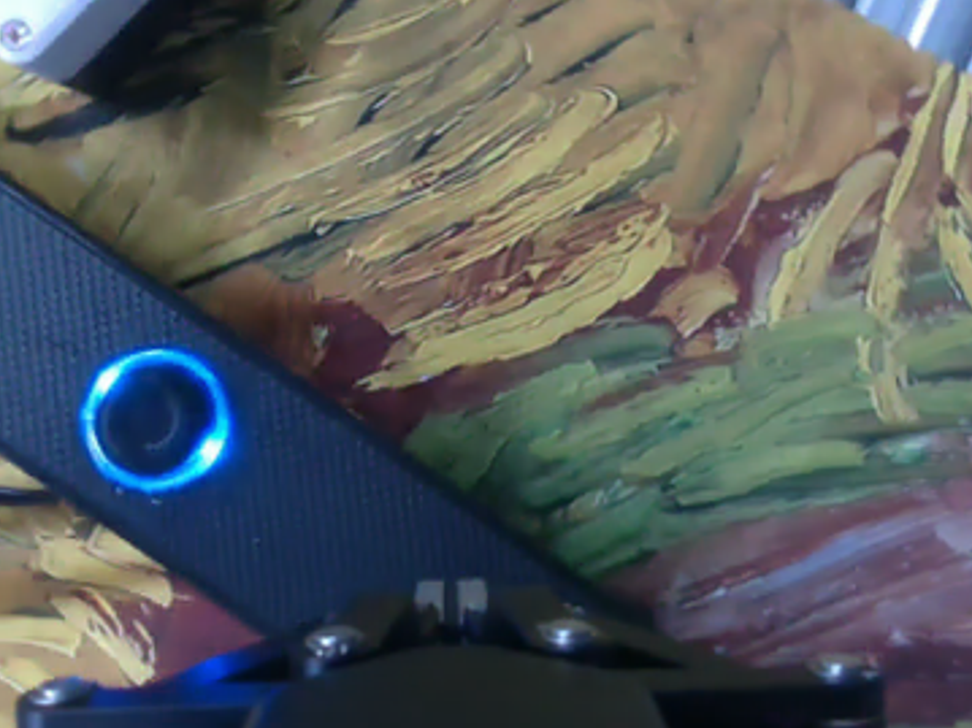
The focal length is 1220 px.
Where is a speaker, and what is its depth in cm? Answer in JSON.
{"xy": [66, 358], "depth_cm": 31.4}
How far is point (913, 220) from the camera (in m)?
0.371
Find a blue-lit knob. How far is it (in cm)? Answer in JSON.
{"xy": [155, 415], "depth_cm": 31.1}
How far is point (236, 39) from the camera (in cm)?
36.7
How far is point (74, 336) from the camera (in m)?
0.314
